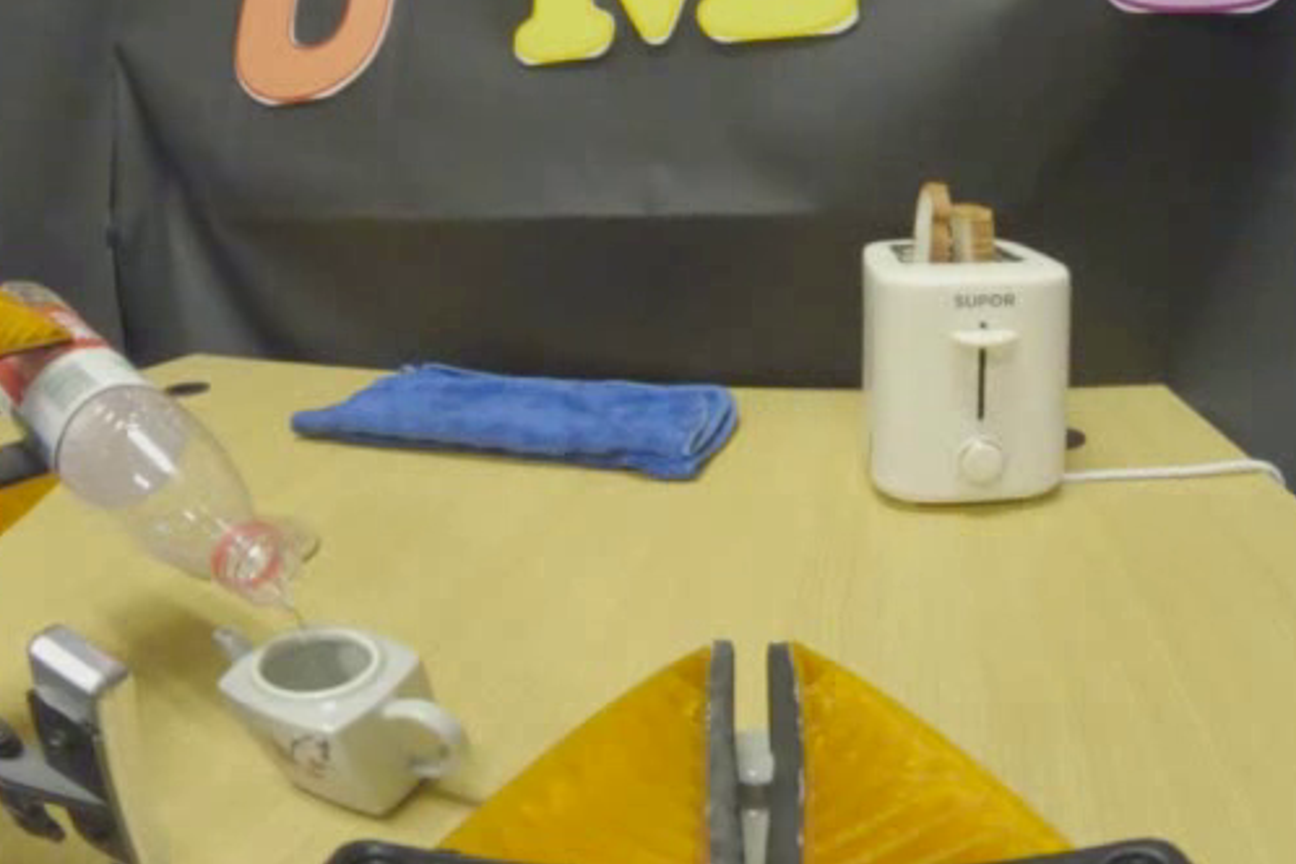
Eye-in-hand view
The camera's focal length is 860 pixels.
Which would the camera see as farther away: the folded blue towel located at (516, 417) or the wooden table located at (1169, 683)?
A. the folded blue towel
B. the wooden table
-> A. the folded blue towel
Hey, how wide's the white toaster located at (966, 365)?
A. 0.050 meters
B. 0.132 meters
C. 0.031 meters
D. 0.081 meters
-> B. 0.132 meters
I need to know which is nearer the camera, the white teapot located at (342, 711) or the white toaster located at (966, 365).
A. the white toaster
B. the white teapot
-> B. the white teapot
